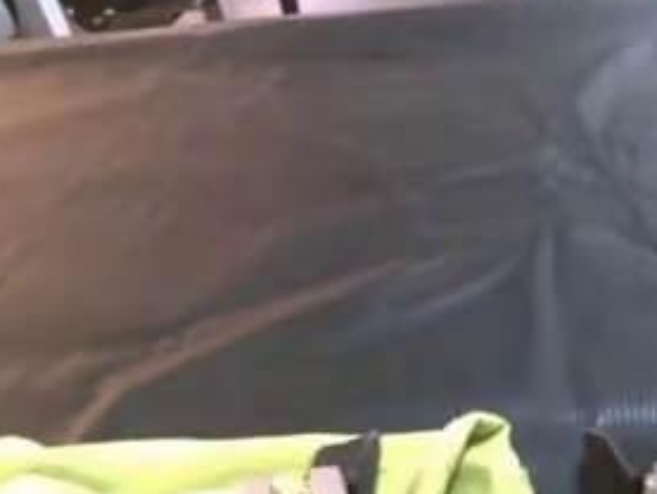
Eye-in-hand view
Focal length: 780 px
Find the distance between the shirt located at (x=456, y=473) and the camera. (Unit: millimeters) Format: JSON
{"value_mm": 229}
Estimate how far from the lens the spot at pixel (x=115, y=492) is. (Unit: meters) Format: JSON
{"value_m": 0.265}
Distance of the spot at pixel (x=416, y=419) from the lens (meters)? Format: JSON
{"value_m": 0.262}
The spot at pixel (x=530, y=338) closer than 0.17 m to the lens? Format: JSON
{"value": false}
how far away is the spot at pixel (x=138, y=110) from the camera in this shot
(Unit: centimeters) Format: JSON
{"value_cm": 49.4}
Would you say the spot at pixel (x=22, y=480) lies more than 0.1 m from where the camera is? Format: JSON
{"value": true}
